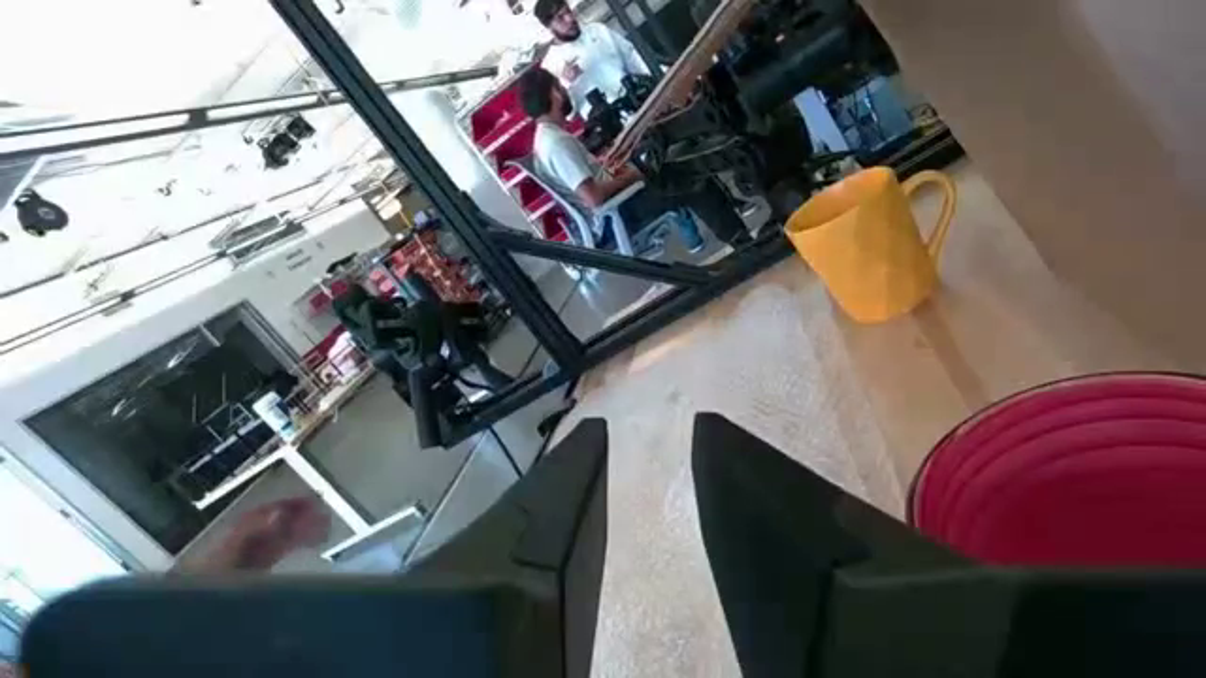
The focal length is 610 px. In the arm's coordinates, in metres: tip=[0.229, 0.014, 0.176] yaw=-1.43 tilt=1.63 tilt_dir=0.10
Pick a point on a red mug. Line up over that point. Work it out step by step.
Red mug: pixel (1075, 490)
Where the gripper would land: below the image
Offset right in the image ~ 0.083 m
Offset up in the image ~ 0.070 m
Image right, in the arm's axes = (cos(yaw), sin(yaw)) = (cos(-1.43), sin(-1.43)) = (0.140, -0.990)
Image up, in the arm's axes = (-sin(yaw), cos(yaw)) = (0.990, 0.140)
Move = offset right * image right + offset up * image up = 0.083 * (0.140, -0.990) + 0.070 * (0.990, 0.140) = (0.081, -0.072) m
Target = tip + move = (0.229, 0.014) + (0.081, -0.072) = (0.310, -0.058) m
Distance to move = sqrt(0.081**2 + (-0.072)**2) = 0.108 m
Already lined up (within 0.02 m)? 0.108 >= 0.02, so no
